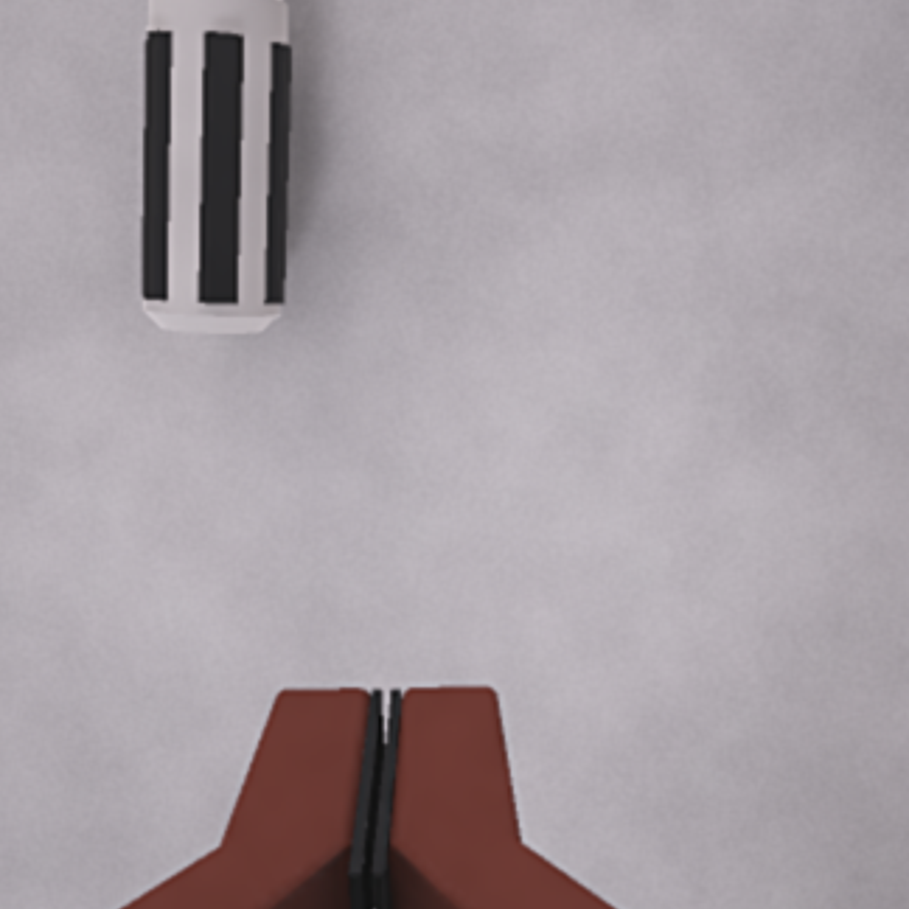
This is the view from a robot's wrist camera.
L/R offset to the screwdriver at (x=217, y=88) from the tips (centimetres)? Round it.
Answer:
3 centimeters left
Left/right offset of the spot at pixel (x=907, y=307) with respect to the end effector (centimetres)? Round it.
Answer:
8 centimeters right
how far ahead of the gripper tips is the spot at pixel (x=778, y=209) along its axis
In centimetres, please. Round it.
Answer:
~10 centimeters
Point the gripper at the screwdriver at (x=217, y=88): going by the camera picture, up or down?
Answer:
up
Estimate how far the spot at pixel (x=778, y=209) sits to the left or right of the gripper tips. In centimetres, please. Round it.
Answer:
6 centimeters right
